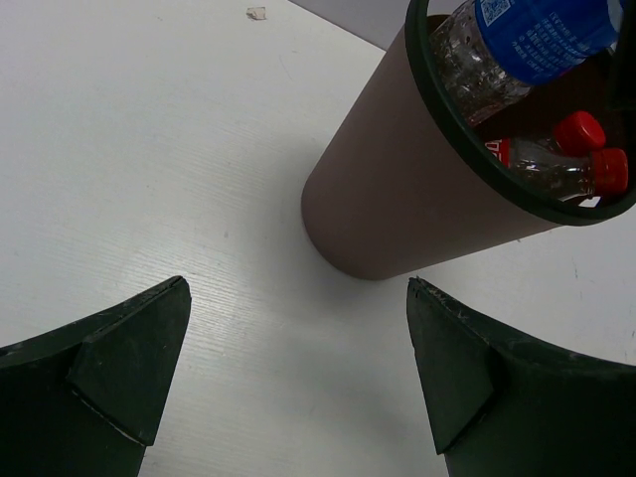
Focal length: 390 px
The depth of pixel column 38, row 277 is 33 cm.
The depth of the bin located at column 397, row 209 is 28 cm.
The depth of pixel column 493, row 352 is 8 cm.
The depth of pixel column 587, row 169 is 24 cm.
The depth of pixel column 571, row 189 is 25 cm.
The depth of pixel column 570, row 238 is 59 cm.
